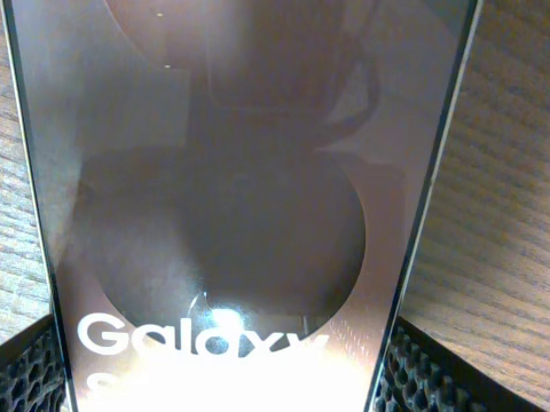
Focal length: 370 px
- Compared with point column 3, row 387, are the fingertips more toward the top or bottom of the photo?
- top
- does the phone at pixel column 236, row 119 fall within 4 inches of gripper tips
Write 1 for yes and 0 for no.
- 1
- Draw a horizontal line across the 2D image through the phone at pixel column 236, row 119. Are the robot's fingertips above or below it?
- below
